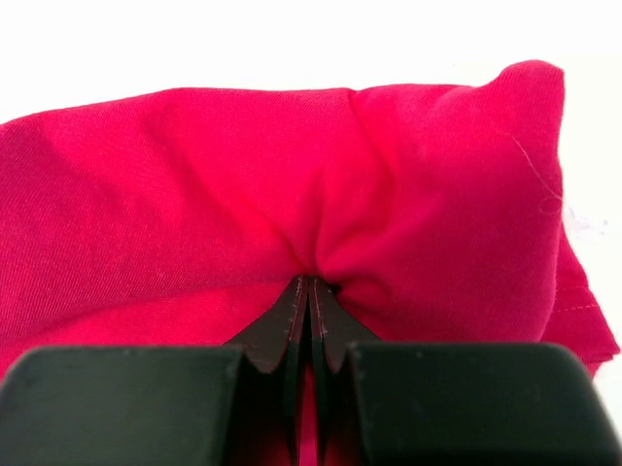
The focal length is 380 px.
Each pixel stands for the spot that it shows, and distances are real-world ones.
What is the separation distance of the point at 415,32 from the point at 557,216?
8.4 centimetres

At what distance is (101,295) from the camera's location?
0.133 meters

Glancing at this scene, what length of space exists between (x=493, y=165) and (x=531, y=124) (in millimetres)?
16

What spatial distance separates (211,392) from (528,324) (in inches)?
4.52

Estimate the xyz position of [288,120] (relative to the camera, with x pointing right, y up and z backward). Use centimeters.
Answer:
(-0.7, 3.9, -13.6)

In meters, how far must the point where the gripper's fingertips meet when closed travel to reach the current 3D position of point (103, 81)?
0.127

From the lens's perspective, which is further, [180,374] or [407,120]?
[407,120]

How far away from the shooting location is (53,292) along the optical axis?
12.8 centimetres

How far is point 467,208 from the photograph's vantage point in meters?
0.116

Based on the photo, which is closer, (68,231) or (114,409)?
(114,409)

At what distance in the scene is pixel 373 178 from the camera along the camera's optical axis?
12.9 centimetres

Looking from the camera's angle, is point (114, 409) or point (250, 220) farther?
point (250, 220)

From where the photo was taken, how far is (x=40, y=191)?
127mm

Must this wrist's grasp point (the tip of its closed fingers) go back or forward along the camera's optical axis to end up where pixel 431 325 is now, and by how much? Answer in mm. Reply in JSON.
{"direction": "back", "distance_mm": 27}

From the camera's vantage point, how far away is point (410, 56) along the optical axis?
0.144 meters

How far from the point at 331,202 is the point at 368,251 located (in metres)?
0.021

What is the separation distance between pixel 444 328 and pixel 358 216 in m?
0.045

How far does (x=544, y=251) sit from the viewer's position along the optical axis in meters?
0.114

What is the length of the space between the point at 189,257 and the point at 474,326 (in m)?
0.097

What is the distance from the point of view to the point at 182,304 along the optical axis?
0.140 metres

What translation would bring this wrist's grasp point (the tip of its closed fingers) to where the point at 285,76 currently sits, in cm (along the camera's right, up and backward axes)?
(-0.9, 8.3, -0.4)

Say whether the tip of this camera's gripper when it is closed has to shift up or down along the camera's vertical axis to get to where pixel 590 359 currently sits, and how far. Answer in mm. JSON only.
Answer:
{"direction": "down", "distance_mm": 23}

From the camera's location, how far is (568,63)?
0.135m

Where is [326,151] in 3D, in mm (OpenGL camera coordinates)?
(6, 28, -133)

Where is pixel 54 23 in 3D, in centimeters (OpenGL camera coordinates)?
(-11.3, 9.3, -17.0)
